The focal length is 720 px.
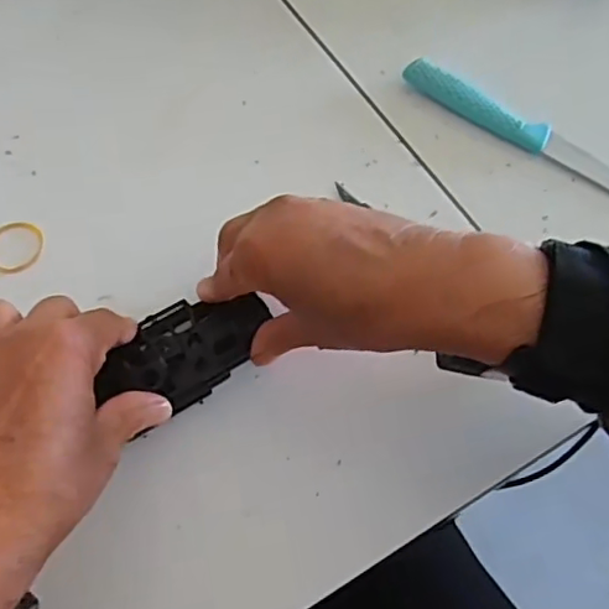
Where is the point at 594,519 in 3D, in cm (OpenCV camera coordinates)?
(44.8, 33.1, 113.8)

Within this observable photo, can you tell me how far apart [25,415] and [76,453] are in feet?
0.08

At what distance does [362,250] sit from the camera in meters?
0.29

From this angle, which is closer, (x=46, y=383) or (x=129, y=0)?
(x=46, y=383)

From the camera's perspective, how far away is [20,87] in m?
0.46

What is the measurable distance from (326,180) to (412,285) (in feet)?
0.55

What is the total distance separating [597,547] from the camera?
1.13 meters

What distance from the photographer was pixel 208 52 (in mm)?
482

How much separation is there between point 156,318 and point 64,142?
14.7 cm

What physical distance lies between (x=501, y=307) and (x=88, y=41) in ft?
1.15

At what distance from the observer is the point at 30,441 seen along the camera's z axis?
256 mm

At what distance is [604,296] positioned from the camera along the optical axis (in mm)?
269

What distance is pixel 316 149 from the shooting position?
0.45 meters

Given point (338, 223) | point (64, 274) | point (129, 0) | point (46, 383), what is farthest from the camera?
point (129, 0)

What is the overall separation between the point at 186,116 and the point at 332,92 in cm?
9.8

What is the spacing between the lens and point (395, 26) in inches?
19.94

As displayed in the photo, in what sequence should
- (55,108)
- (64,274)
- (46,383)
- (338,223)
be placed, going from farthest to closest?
(55,108), (64,274), (338,223), (46,383)

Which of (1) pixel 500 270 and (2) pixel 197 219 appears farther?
(2) pixel 197 219

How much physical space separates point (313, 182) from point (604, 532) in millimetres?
926

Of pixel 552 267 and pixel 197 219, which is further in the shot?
pixel 197 219

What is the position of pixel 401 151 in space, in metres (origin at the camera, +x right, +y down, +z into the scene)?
(0.061, -0.097, 0.454)

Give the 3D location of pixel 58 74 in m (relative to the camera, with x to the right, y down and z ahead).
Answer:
(-0.161, -0.150, 0.462)

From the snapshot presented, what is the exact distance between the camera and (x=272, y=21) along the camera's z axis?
50.4cm
